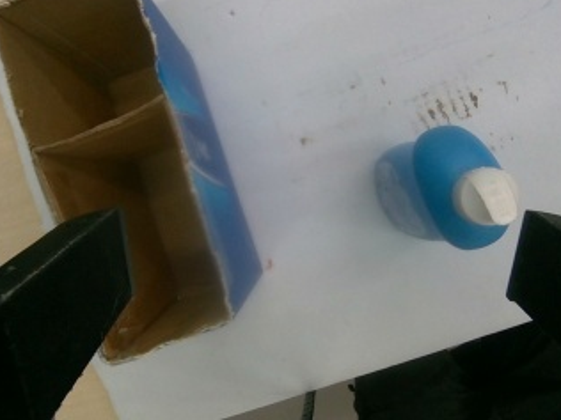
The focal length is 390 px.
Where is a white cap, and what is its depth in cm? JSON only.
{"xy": [485, 190], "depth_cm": 20.9}
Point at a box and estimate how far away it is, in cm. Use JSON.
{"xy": [82, 149], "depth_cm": 28.2}
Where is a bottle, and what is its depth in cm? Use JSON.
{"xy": [446, 188], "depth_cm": 23.2}
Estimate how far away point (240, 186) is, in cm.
41.2
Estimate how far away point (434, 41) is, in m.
0.396
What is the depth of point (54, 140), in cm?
28.1
